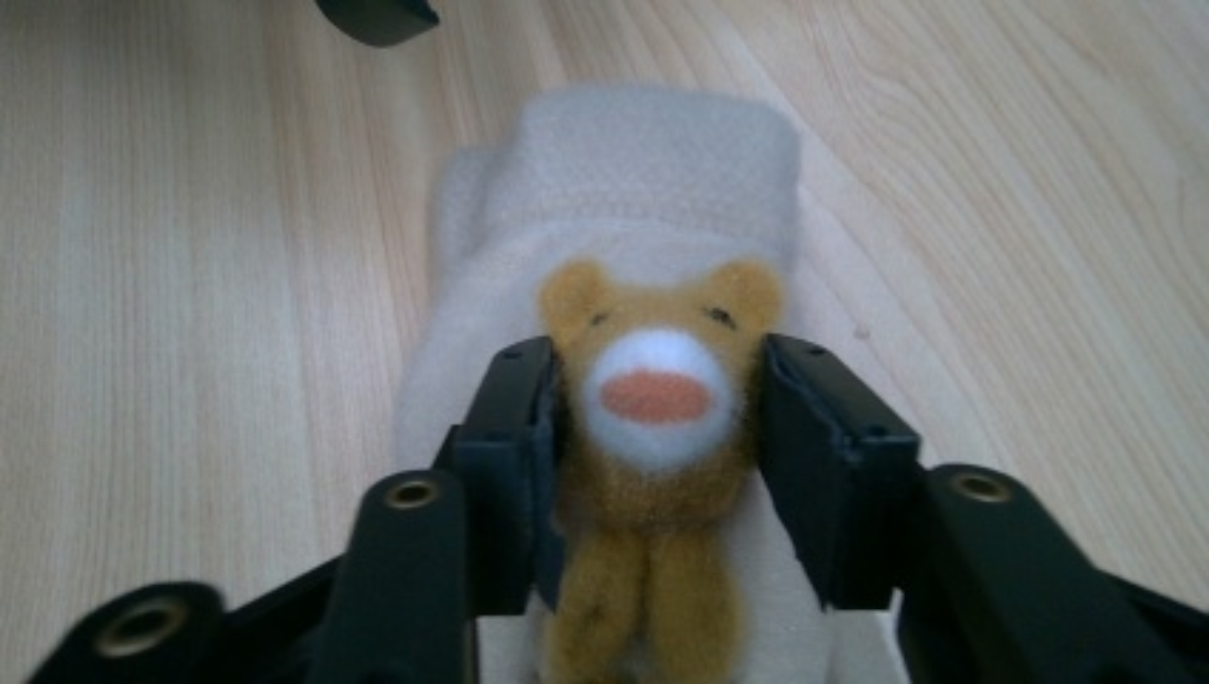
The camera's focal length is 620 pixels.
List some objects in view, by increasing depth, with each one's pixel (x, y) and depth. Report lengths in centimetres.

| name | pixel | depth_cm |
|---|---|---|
| black plastic part | [1027, 605] | 5.9 |
| black plastic part | [397, 605] | 6.1 |
| black plastic part | [152, 631] | 6.2 |
| black plastic part | [503, 451] | 8.2 |
| black plastic part | [839, 465] | 8.2 |
| beige knitted sock | [657, 186] | 15.3 |

